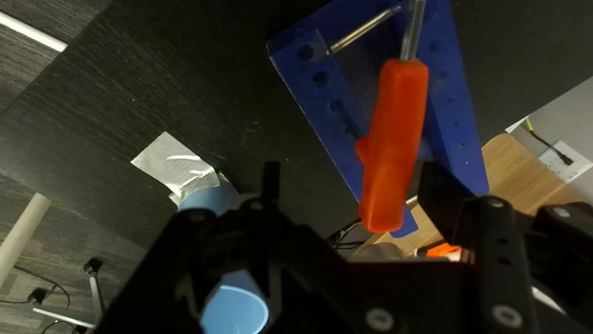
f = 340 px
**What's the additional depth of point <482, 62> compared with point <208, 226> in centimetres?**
Approx. 19.6cm

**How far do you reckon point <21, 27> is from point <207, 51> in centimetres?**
Approx. 129.6cm

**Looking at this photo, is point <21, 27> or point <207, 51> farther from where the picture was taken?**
Point <21, 27>

